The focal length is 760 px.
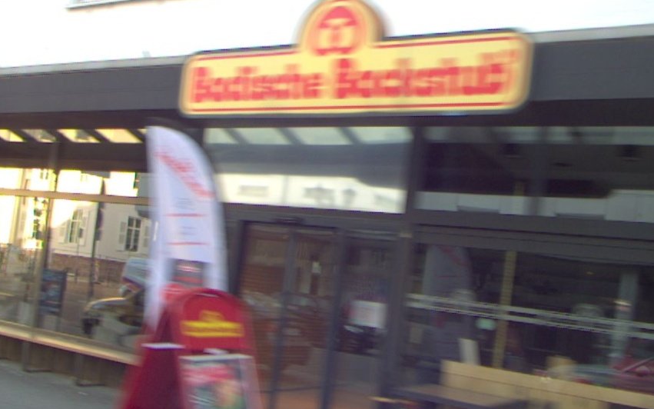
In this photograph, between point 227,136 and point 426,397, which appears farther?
point 227,136

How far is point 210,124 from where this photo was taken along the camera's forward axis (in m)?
6.60

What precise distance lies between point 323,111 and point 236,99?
2.83 feet

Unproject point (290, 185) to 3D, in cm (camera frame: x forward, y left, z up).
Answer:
(795, 38, 18)

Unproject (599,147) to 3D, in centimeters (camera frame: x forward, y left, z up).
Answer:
(773, -270, 53)

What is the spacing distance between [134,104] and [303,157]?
1.86 m

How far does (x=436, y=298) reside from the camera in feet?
23.1

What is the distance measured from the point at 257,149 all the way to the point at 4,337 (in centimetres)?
406

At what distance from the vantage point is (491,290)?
9.23m

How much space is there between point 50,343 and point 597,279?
23.3 ft

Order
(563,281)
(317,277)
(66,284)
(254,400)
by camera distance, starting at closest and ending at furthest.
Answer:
(254,400) → (563,281) → (317,277) → (66,284)

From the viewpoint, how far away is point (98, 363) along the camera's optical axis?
9.19 metres

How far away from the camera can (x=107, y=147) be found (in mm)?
11717

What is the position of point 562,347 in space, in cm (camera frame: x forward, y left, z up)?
(1107, -346, -201)

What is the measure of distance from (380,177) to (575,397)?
2628 millimetres

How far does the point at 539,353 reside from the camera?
9.41 metres

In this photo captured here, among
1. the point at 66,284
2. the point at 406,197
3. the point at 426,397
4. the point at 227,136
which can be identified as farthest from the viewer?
the point at 66,284

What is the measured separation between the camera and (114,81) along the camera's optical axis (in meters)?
7.14

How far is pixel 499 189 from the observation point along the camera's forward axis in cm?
913

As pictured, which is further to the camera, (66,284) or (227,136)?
(66,284)

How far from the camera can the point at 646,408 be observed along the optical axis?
598 centimetres

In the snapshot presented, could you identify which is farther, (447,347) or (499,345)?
(499,345)

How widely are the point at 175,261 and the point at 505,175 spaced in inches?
205
